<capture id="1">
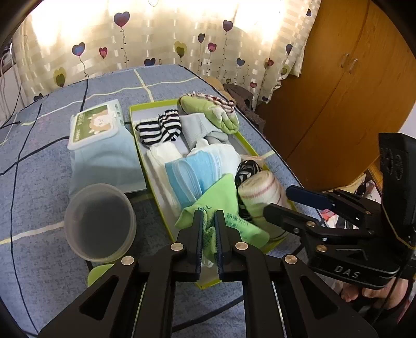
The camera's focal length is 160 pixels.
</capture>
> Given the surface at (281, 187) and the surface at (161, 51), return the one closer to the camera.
Going with the surface at (281, 187).
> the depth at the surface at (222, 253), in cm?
Its depth is about 7.4 cm.
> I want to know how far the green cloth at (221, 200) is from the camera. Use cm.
I'd estimate 14.8 cm.
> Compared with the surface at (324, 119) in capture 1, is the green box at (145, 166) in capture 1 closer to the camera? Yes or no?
Yes
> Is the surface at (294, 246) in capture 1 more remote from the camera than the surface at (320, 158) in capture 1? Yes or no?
No
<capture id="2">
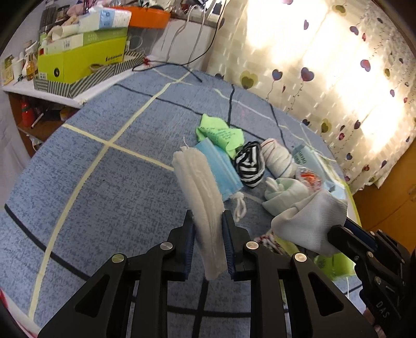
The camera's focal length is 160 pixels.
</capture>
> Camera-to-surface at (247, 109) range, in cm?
About 41.8 cm from the camera.
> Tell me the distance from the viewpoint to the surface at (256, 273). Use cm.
Depth: 5.8 cm.
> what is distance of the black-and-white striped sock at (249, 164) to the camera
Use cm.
About 23.1 cm.
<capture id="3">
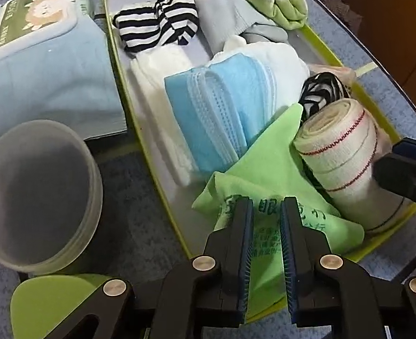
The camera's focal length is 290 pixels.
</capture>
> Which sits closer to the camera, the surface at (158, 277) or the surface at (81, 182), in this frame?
That's the surface at (81, 182).
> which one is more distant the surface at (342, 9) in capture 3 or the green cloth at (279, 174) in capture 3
the surface at (342, 9) in capture 3
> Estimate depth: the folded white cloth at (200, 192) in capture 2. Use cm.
That's 11.2 cm.
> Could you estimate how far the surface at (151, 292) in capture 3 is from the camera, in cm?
Looks like 7.9 cm.
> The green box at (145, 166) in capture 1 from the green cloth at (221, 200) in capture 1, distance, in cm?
Roughly 9.6 cm in a straight line.
